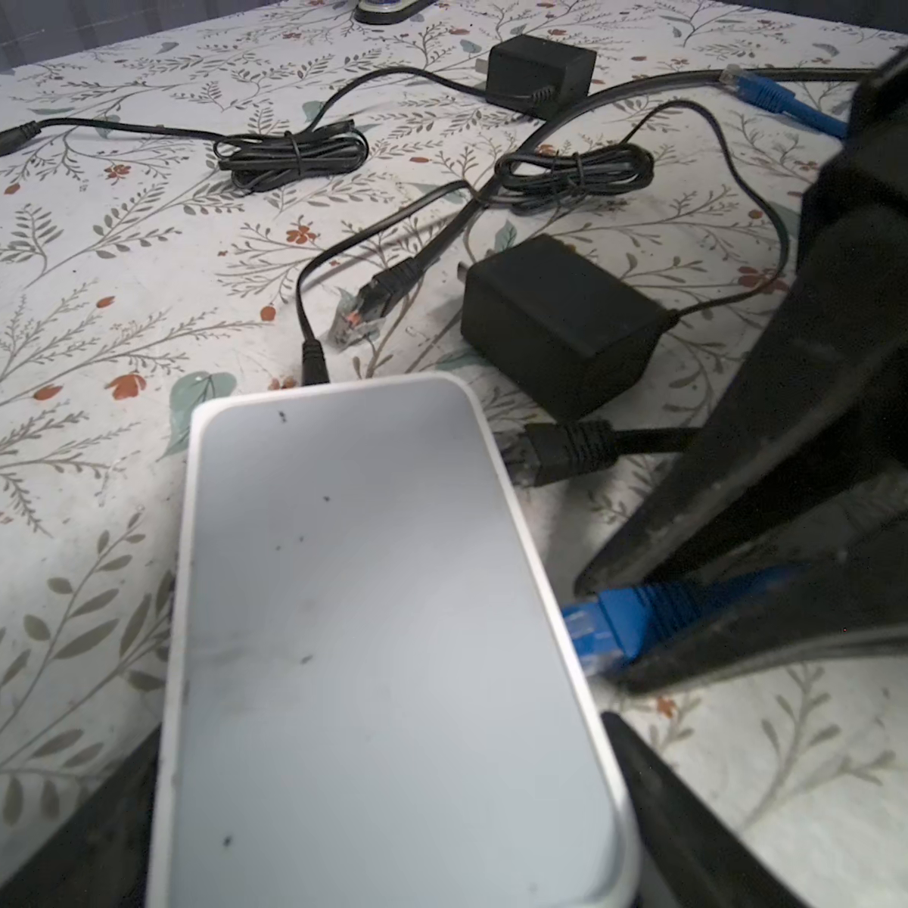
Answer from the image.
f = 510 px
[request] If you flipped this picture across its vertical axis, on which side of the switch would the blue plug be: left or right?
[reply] Left.
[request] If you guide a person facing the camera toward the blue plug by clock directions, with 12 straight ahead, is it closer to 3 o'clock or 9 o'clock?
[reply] 9 o'clock.
